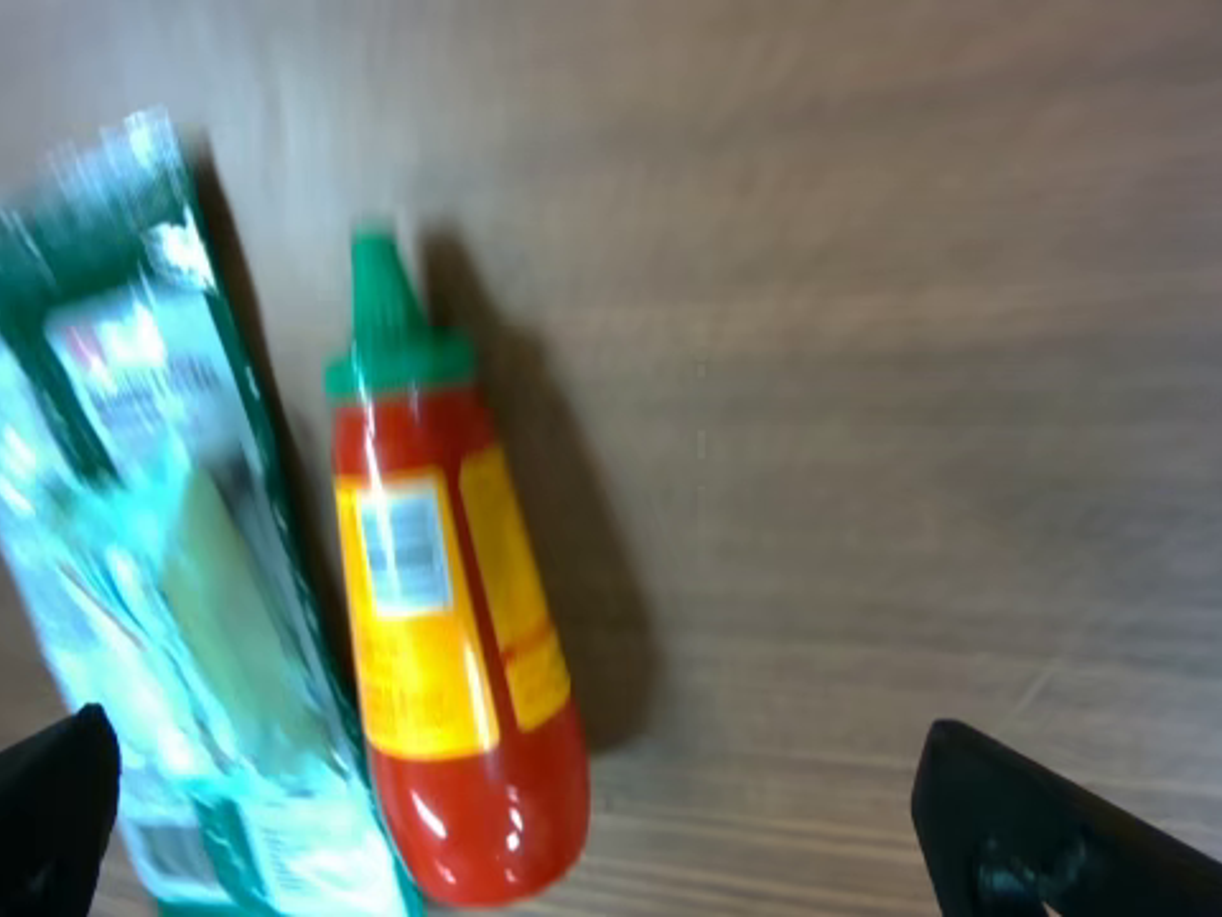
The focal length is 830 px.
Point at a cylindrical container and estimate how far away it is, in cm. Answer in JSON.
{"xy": [477, 747], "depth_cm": 21.1}
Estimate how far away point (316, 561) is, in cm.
27.7
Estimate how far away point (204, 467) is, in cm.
25.5
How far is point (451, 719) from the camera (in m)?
0.21
